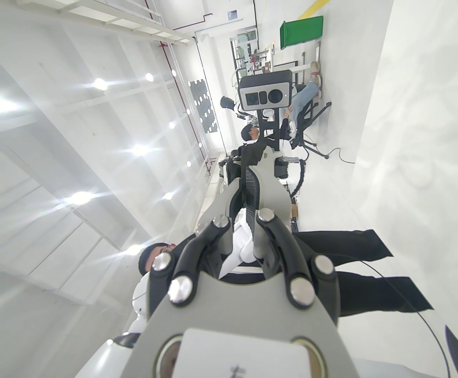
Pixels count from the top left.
> Measure longest side of the green bin located at (296, 32). Reply in plain English.
I make the green bin located at (296, 32) about 1.6 ft.
